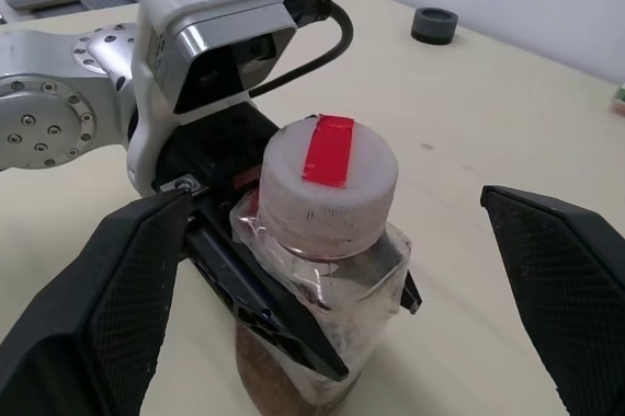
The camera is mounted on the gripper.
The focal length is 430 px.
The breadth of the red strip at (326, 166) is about 0.5 inches.
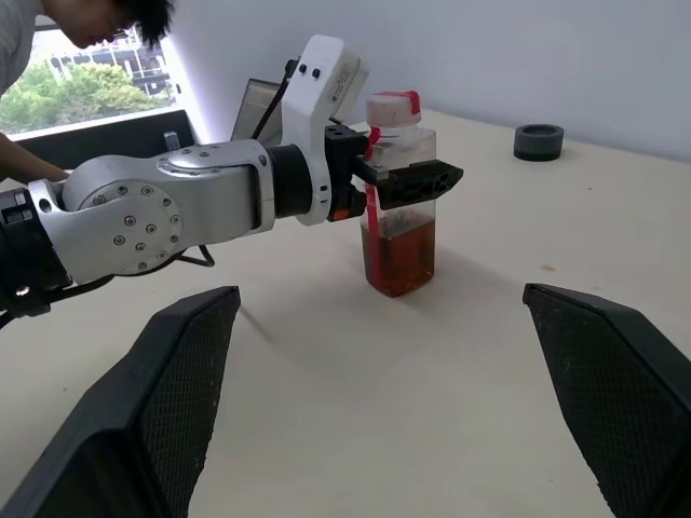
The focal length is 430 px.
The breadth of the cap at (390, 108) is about 1.0 inches.
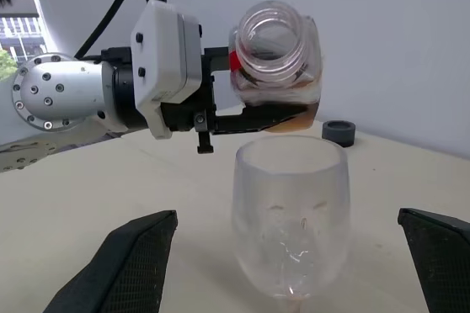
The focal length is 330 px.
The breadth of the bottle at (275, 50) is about 2.3 inches.
